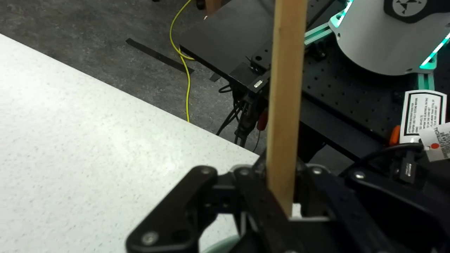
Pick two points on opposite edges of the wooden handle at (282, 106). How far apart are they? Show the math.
True size ≈ 1.6 cm
Edges: (269, 106), (300, 108)
Apparent size = sqrt((300 - 269)^2 + (108 - 106)^2) = 31 px
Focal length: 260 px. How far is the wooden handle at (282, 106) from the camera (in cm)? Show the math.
Depth = focal length * true size / apparent size = 260 * 1.6 / 31 = 13.4 cm
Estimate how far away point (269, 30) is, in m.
0.51
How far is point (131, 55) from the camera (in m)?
1.50
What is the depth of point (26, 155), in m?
0.28
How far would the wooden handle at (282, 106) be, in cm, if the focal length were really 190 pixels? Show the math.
Depth = focal length * true size / apparent size = 190 * 1.6 / 31 = 9.8 cm
